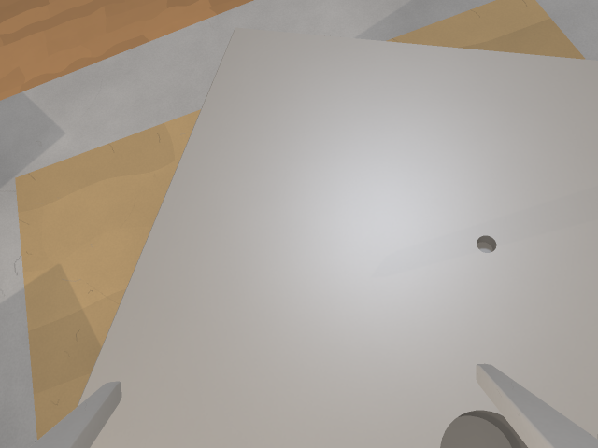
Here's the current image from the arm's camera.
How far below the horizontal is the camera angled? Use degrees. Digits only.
64
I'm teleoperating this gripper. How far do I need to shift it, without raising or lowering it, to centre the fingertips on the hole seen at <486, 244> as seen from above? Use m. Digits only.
0.06
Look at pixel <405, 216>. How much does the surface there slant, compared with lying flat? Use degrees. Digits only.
0
